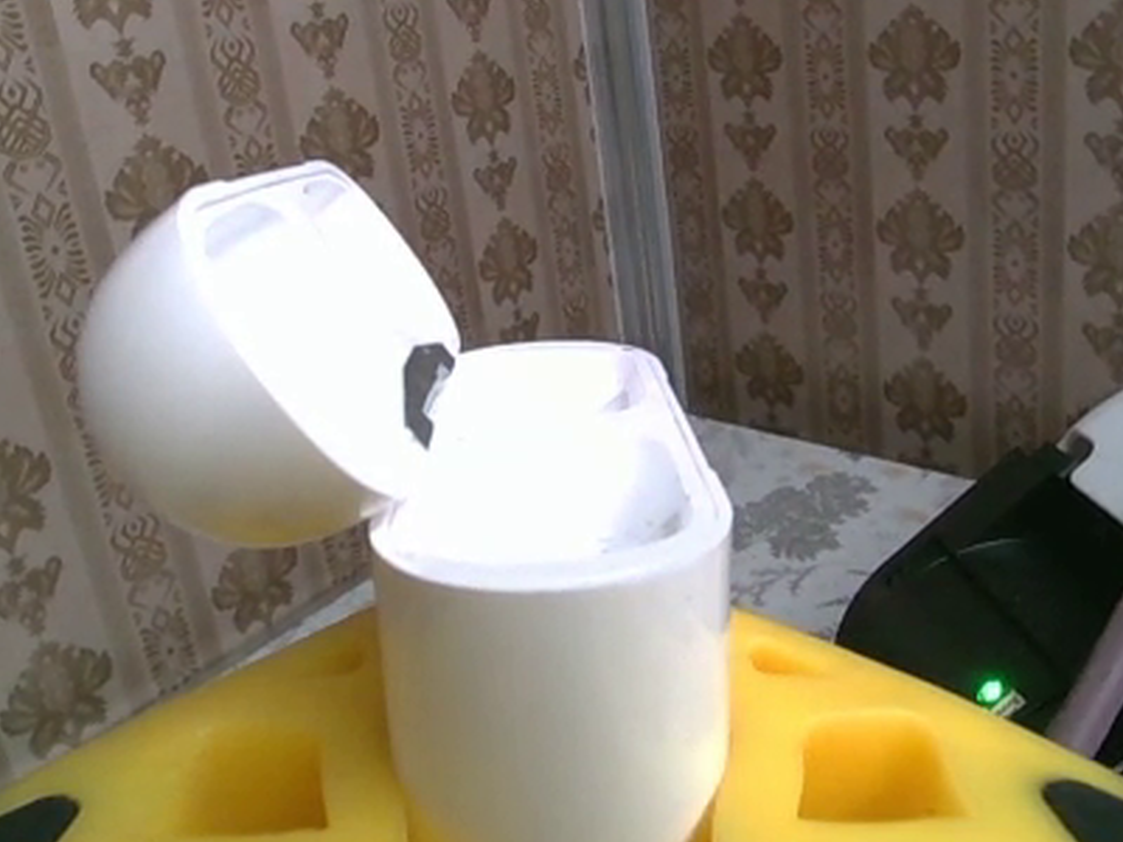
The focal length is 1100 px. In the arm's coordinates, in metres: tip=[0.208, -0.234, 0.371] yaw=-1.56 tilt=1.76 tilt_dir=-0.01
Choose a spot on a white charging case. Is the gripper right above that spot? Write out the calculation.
White charging case: at (543, 660)
Going straight down, the gripper lands at: (558, 668)
Gap right in the picture ≈ 0.002 m
Gap up in the picture ≈ -0.032 m
Picture right, in the arm's axes = (cos(yaw), sin(yaw)) = (cos(-1.56), sin(-1.56)) = (0.011, -1.000)
Picture up, in the arm's axes = (-sin(yaw), cos(yaw)) = (1.000, 0.011)
Move = gap right × picture right + gap up × picture up = 0.002 × (0.011, -1.000) + (-0.032) × (1.000, 0.011) = (-0.032, -0.002) m
Target = tip + move = (0.208, -0.234) + (-0.032, -0.002) = (0.176, -0.236) m
Length of the move = √((-0.032)² + (-0.002)²) = 0.032 m
Lined up (within 0.02 m)? 0.032 ≥ 0.02, so no
